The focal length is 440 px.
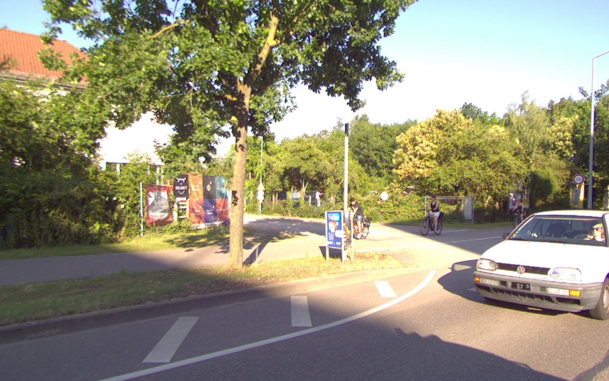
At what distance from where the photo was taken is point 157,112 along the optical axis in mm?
9657

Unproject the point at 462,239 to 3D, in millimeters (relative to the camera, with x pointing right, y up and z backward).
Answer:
(6250, -1866, -17362)

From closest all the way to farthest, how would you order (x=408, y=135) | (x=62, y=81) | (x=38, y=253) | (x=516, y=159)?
(x=62, y=81) < (x=38, y=253) < (x=516, y=159) < (x=408, y=135)

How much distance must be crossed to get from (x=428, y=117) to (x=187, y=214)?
25.2 metres

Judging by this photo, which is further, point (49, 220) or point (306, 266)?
point (49, 220)

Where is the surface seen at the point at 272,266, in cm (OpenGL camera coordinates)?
(-68, -157, -927)

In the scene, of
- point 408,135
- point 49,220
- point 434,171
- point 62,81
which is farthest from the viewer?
point 408,135

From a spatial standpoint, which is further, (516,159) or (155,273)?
(516,159)

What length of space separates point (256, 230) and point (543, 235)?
1447cm

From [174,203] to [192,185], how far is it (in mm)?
1624

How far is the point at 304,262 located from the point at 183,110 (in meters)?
4.23

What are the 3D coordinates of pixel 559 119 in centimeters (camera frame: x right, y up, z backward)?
(3311, 892, -5739)

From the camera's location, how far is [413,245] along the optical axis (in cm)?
1427

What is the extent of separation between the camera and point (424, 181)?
3789cm

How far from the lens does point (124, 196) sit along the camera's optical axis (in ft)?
53.6

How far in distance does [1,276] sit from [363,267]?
22.2 ft

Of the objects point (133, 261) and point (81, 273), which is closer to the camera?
point (81, 273)

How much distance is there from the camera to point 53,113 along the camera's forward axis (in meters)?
6.49

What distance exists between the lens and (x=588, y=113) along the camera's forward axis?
27485 millimetres

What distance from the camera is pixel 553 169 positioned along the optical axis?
129ft

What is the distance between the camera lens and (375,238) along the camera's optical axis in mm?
16762

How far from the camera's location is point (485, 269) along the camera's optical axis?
21.3 ft

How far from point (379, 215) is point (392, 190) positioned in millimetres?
3190
